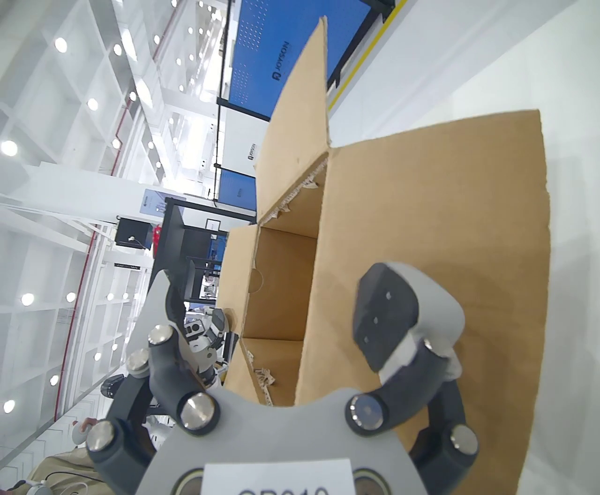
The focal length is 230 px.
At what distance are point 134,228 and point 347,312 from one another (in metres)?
4.43

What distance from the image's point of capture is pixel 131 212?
3.74 m

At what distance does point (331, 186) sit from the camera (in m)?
0.16

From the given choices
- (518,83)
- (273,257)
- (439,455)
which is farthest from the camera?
(273,257)

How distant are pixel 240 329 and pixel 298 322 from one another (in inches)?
4.58

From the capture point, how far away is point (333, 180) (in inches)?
6.47

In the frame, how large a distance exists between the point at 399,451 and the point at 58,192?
5.11m

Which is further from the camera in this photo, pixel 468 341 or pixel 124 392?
pixel 468 341

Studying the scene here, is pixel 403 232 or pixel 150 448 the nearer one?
pixel 150 448

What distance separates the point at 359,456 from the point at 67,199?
16.497 feet

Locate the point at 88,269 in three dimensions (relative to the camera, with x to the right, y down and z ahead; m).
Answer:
(-4.309, 0.397, 4.651)

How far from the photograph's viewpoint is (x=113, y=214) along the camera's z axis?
11.993ft

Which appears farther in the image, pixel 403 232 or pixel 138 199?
pixel 138 199

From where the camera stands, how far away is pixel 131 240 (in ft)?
12.07

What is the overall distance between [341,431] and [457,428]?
0.135 feet

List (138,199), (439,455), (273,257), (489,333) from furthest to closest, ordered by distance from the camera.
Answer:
(138,199)
(273,257)
(489,333)
(439,455)

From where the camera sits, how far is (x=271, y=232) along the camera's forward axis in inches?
17.36

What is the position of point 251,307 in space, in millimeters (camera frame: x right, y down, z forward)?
(-79, 109, 427)

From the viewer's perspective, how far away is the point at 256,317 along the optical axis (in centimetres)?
43.1

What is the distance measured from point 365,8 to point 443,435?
8.179ft

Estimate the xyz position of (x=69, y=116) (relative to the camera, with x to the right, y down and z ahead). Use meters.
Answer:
(-4.075, -2.449, 3.788)

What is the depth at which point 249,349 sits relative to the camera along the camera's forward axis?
0.38 meters

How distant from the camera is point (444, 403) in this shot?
74 millimetres
